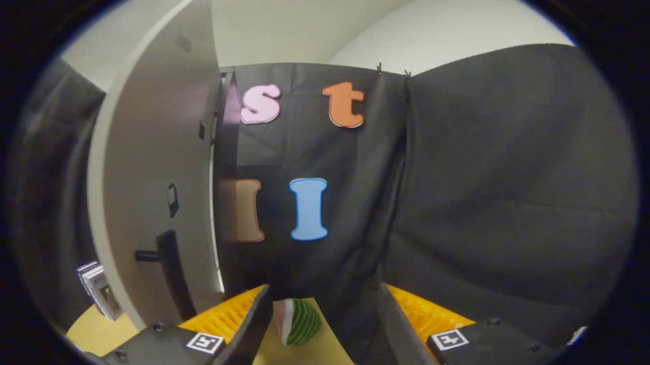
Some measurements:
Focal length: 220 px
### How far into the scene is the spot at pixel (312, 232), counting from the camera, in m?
approx. 0.866 meters

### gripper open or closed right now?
It's open, with a clear gap between the two fingers.

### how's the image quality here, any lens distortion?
Yes, it's a wide fisheye view with dark, rounded corners and slightly soft detail.

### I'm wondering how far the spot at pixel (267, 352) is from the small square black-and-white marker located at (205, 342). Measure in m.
approx. 0.691 meters

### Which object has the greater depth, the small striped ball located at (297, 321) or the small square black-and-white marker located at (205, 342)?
the small striped ball

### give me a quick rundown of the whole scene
A fisheye view looks past two orange-padded gripper fingers toward black fabric with colored letter shapes on it: a pink s, an orange t, and brown and blue I-like shapes. A grey door-like panel with a dark handle stands on the left. A green striped, rounded object sits on a yellow surface below, and a small framed or boxed item is at the lower left.

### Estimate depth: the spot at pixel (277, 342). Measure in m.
approx. 0.524 meters

